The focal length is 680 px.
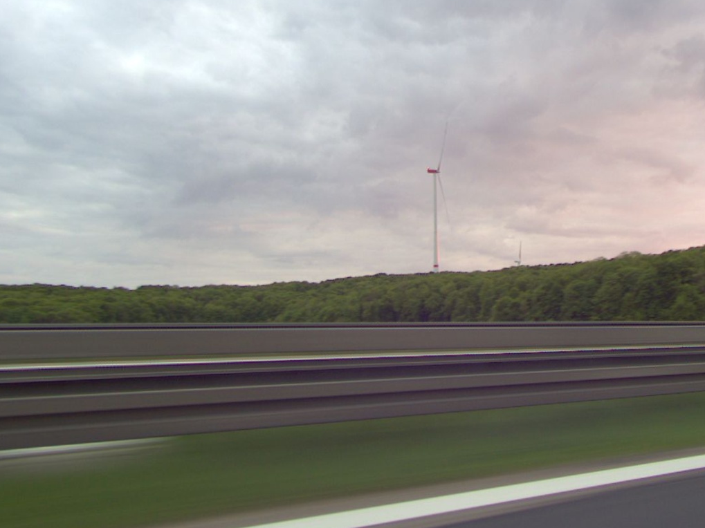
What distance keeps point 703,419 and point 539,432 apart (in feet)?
7.08

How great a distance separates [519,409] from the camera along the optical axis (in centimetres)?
722

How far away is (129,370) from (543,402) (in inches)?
161

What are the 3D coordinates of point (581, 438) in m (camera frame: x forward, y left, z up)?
(6.26, -2.21, -1.62)

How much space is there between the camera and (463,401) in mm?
5868

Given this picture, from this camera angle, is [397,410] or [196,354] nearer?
[196,354]

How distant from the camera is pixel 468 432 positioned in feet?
21.5

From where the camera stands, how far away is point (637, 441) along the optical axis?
6271mm

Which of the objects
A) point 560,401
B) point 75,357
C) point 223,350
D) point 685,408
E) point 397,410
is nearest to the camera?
point 75,357

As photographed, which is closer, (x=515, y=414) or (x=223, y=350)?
(x=223, y=350)

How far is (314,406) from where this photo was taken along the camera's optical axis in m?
5.32

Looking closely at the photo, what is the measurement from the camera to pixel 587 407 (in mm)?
7207

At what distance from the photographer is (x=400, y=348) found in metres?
5.91

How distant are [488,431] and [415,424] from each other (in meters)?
0.74

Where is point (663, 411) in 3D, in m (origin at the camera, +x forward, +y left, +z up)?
(7.75, -3.76, -1.71)

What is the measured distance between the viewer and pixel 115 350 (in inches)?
198

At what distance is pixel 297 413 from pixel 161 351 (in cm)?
108

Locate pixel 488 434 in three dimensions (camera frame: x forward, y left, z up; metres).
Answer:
(6.45, -1.32, -1.59)

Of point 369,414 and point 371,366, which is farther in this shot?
point 371,366

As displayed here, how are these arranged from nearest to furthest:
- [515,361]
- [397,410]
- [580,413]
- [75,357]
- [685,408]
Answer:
[75,357], [397,410], [580,413], [685,408], [515,361]

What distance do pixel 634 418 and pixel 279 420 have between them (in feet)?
13.3

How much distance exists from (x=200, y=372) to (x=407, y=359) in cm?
254

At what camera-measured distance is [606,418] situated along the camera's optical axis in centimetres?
692
